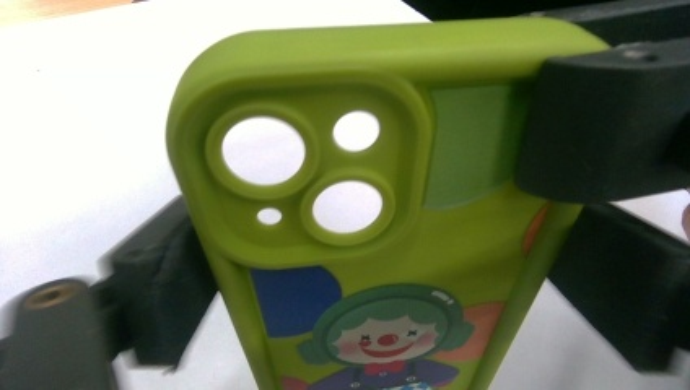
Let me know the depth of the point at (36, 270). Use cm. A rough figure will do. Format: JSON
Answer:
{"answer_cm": 17}
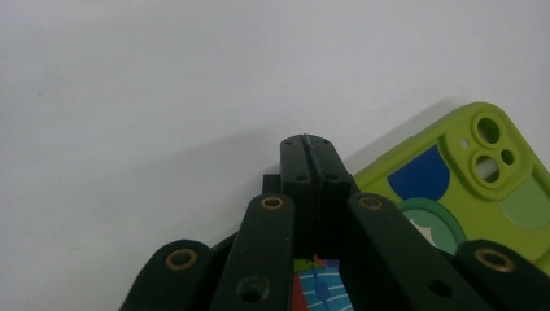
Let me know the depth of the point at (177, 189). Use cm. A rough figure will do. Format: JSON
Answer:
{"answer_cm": 11}
